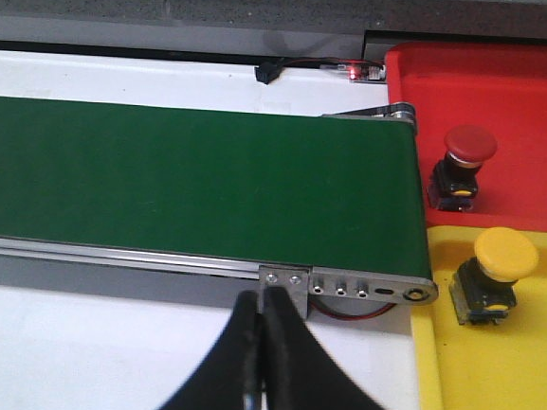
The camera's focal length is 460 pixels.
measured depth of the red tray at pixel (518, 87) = 0.508 m
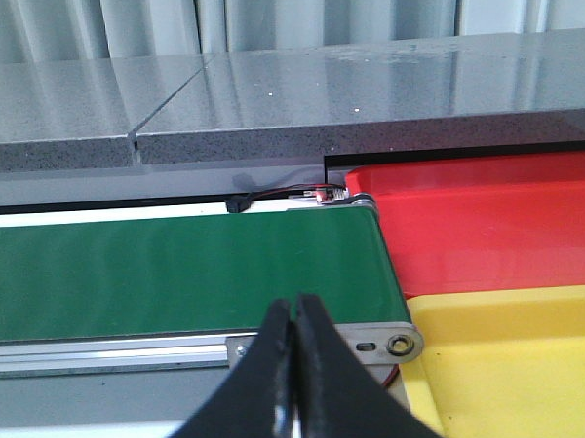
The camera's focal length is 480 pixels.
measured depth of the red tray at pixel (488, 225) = 0.493 m
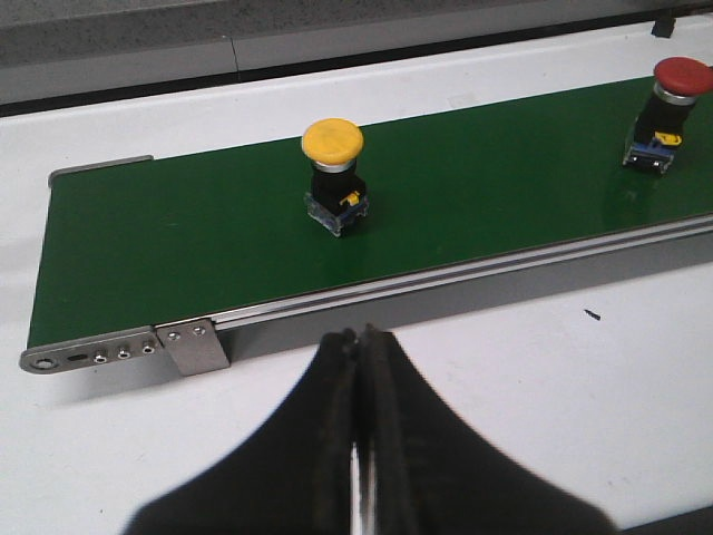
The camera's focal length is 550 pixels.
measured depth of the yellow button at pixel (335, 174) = 0.344 m
